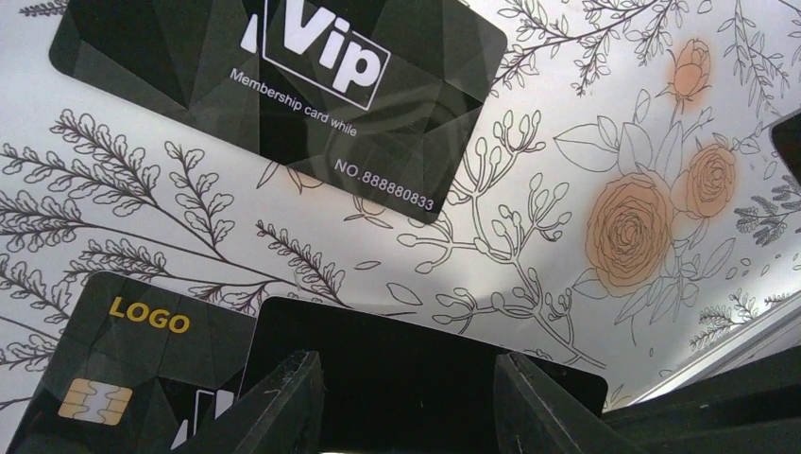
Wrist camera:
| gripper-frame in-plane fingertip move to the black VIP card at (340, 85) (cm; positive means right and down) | [-1.6, -6.1] |
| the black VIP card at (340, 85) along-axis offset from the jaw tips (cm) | 2.6 |
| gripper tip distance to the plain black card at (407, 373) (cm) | 1.6 |
